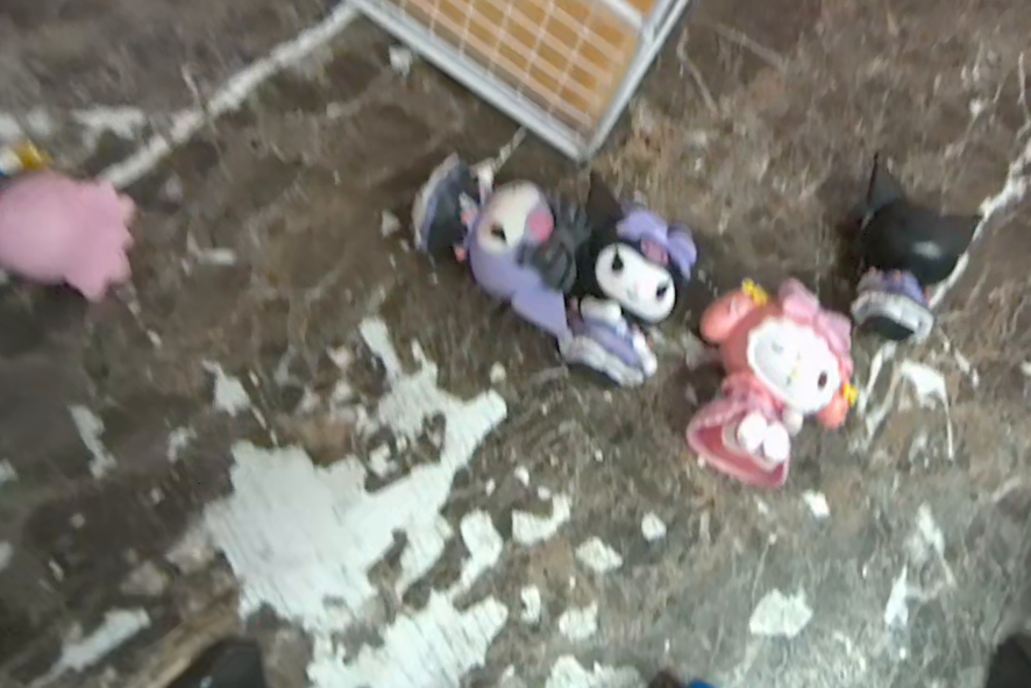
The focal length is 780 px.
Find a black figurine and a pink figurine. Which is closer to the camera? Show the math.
Black figurine: at (915, 245), depth ≈ 30.5 cm
Pink figurine: at (782, 341), depth ≈ 26.1 cm
Compare the depths: 26.1 < 30.5
Answer: pink figurine
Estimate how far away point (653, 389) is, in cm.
28.5
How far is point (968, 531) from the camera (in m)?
0.304
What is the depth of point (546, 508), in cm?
26.0
